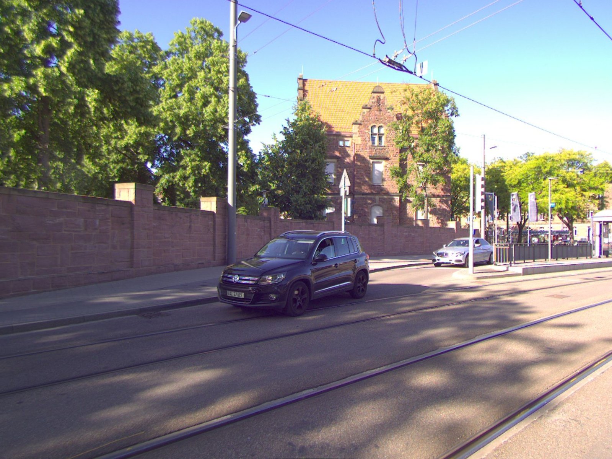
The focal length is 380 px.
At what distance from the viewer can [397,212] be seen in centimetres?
4274

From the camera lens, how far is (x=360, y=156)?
42.0 m

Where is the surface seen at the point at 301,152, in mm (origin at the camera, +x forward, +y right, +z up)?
(26273, -273, 5173)

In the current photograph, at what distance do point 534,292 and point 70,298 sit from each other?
11.2 meters

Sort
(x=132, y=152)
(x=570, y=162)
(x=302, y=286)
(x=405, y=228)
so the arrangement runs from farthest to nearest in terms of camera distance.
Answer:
(x=570, y=162) > (x=132, y=152) > (x=405, y=228) > (x=302, y=286)

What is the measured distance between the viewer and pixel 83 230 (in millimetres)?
9926

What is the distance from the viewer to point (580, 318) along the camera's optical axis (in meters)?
6.85

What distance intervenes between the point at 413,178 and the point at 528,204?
13.0 meters

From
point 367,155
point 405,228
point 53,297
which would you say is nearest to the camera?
point 53,297

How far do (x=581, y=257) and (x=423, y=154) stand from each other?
17741 mm

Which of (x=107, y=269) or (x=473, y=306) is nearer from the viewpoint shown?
(x=473, y=306)

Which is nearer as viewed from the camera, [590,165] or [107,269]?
[107,269]

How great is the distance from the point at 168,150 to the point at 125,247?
2939cm

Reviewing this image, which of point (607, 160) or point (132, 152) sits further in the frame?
point (607, 160)

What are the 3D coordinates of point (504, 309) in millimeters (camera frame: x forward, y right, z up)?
(7700, 4126, -1587)

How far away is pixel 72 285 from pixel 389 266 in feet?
42.1

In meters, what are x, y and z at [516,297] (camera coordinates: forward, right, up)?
(9.25, 5.27, -1.61)

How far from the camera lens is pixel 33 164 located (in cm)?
1602

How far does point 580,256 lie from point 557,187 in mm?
28855

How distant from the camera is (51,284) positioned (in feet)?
29.7

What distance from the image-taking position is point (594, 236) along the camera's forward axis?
81.0 ft

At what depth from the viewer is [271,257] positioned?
802cm

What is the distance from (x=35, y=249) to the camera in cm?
880
